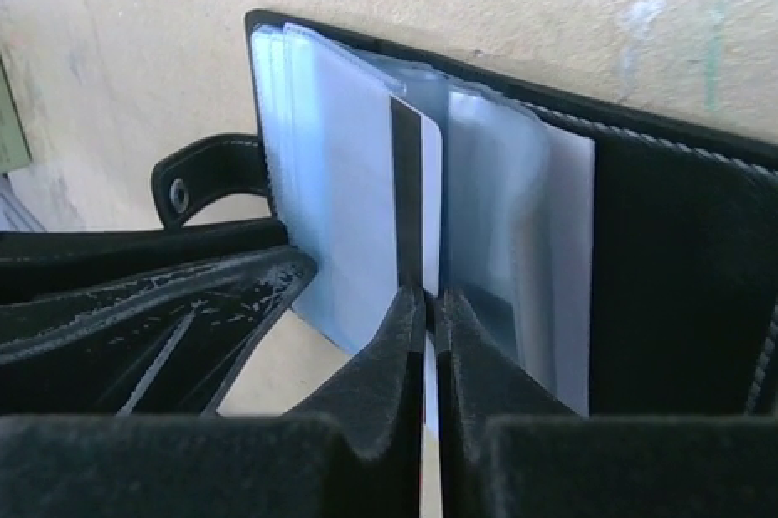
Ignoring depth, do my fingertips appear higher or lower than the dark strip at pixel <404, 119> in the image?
In the image, the fingertips appear lower than the dark strip at pixel <404, 119>.

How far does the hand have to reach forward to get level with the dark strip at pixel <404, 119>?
That'd be 0.8 inches.

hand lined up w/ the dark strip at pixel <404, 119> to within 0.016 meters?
No.

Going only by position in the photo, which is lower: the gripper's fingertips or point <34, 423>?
Point <34, 423> is lower in the photo.

